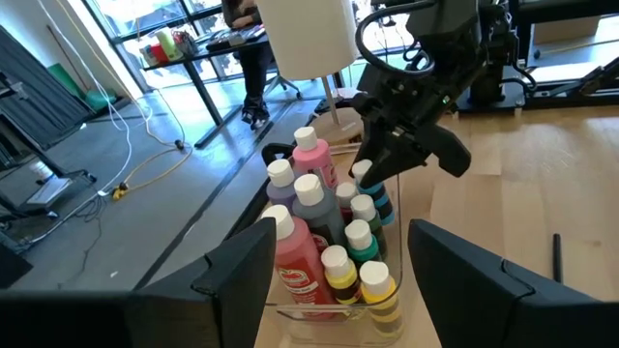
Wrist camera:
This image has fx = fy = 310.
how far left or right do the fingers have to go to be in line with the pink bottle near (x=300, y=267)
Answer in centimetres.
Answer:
It's 2.3 centimetres left.
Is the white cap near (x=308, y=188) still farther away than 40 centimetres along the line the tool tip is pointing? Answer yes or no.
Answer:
No
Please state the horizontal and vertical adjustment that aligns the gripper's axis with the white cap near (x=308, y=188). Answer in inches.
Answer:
The gripper should go 0.6 inches left and 2.5 inches down.
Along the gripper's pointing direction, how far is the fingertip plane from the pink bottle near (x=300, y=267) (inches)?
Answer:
Roughly 6.5 inches.
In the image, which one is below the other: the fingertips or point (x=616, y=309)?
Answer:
Point (x=616, y=309) appears below the fingertips in the image.
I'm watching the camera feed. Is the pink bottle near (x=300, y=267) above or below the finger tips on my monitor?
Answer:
The pink bottle near (x=300, y=267) appears below the finger tips in the picture.
